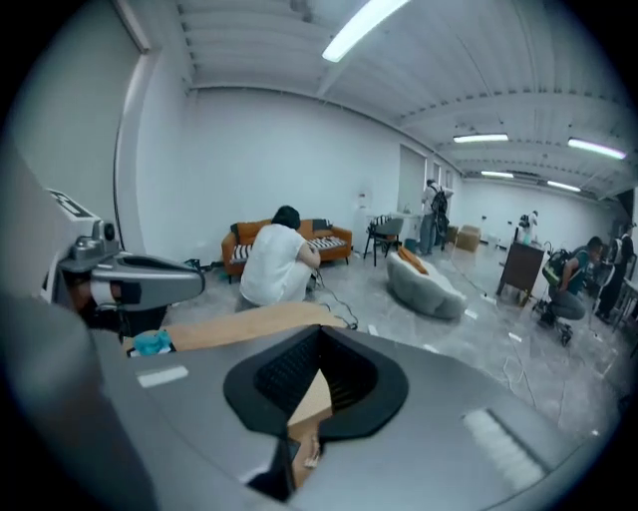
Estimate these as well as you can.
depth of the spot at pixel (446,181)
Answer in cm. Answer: The camera is 393.4 centimetres from the spot at pixel (446,181).
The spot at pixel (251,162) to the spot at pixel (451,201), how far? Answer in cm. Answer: I get 584.2 centimetres.
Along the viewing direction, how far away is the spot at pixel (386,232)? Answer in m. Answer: About 2.125 metres from the camera.
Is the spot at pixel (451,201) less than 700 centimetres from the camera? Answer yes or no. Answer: yes
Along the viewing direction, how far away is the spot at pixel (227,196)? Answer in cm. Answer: Depth: 186.7 centimetres.
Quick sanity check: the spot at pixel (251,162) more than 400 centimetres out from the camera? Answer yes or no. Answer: no
